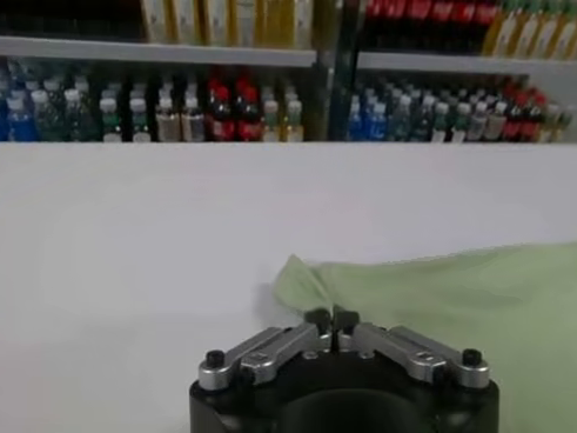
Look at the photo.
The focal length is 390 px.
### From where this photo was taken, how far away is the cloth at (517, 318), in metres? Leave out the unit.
0.248

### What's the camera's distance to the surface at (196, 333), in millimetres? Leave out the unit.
220

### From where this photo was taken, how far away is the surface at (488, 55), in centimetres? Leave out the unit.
115.6

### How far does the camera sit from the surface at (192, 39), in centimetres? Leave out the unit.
98.6

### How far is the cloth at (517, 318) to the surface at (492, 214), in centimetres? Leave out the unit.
12.3

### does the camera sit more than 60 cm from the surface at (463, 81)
Yes.

